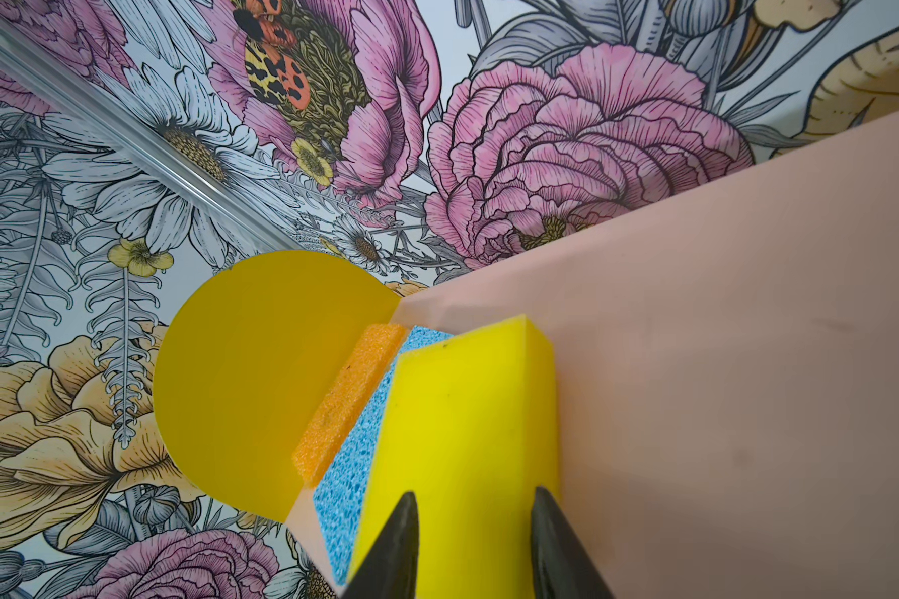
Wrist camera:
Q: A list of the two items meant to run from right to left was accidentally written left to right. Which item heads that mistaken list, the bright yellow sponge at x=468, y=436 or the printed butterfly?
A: the printed butterfly
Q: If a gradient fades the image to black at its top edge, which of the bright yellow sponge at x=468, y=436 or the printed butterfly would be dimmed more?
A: the printed butterfly
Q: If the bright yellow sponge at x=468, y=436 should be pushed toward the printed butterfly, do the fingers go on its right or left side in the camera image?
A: right
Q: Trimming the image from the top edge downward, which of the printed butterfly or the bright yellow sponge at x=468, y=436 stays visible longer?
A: the bright yellow sponge
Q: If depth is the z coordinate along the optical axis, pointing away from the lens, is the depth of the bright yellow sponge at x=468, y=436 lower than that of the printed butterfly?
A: yes
